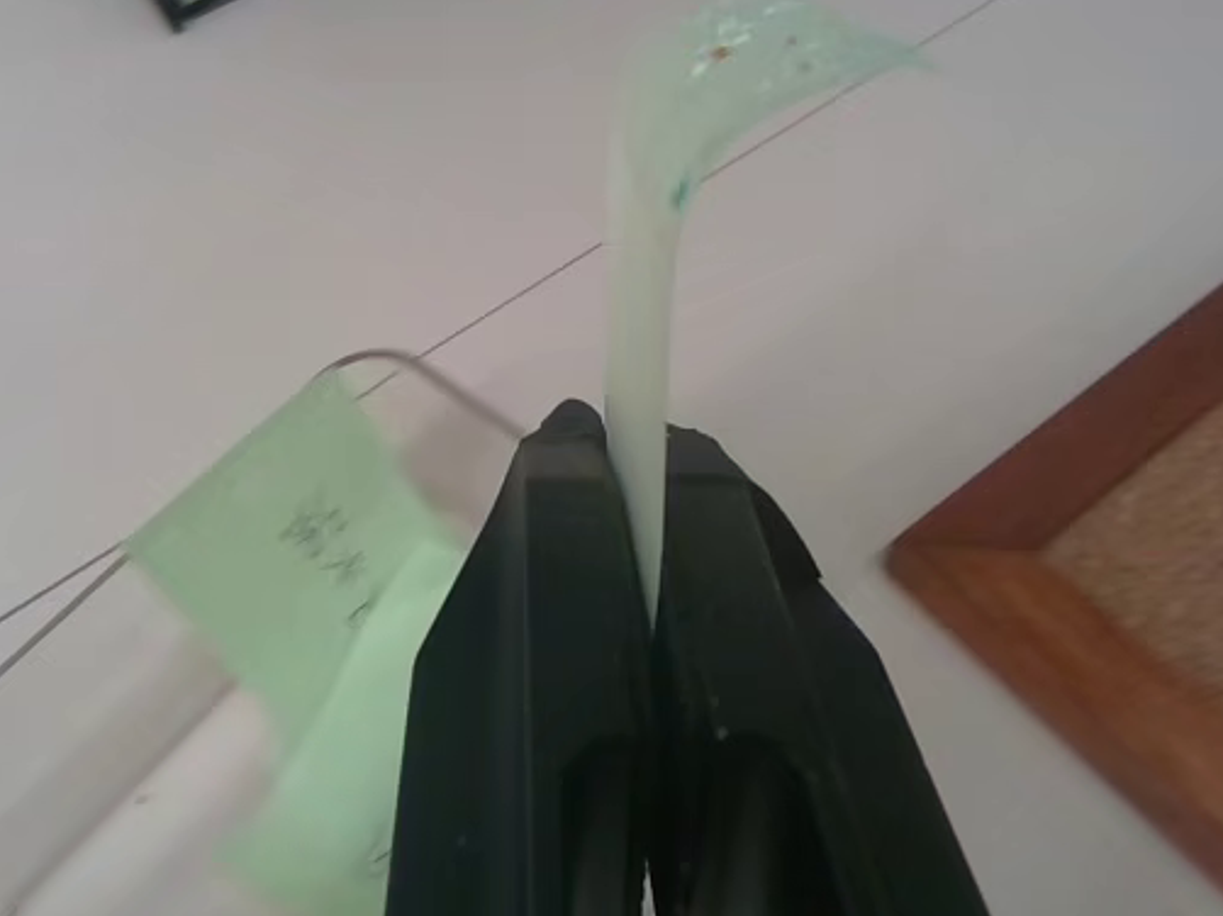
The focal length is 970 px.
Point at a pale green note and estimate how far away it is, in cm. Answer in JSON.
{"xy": [276, 551], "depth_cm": 18.6}
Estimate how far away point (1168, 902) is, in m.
0.16
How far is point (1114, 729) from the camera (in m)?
0.16
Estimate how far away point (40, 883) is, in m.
0.20
